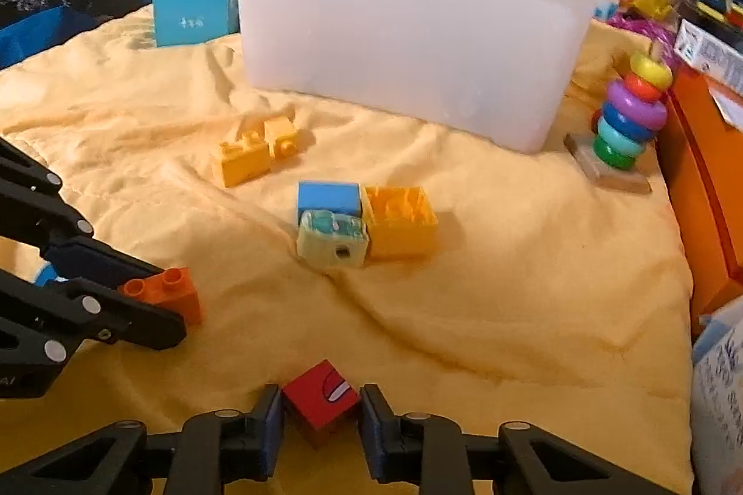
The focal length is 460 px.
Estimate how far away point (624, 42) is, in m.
0.29
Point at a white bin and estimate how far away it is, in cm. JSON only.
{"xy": [463, 31], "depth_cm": 23.1}
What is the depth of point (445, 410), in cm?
15.5
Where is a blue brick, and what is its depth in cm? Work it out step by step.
Position in the image: (341, 198)
Edges: (297, 202), (360, 202)
Span in pixels = 360 - 297 = 63 px
Actual span: about 3.0 cm
Depth = focal length * actual span / span in pixels = 460 * 3.0 / 63 = 21.9 cm
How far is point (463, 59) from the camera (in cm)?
24.7
